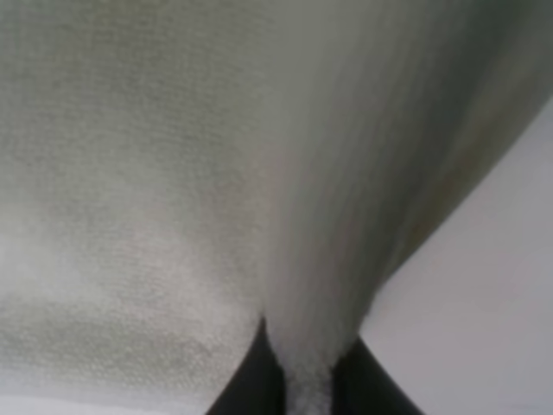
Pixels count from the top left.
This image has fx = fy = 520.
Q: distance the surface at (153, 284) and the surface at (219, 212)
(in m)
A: Straight line: 0.021 meters.
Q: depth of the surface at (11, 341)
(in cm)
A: The surface at (11, 341) sits about 10.7 centimeters away.
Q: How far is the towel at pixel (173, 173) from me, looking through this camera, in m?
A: Looks like 0.097 meters.
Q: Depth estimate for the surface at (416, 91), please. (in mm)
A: It's 94 millimeters away.
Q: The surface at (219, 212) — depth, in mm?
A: 101 millimeters from the camera.
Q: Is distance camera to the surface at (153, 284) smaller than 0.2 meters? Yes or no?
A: yes
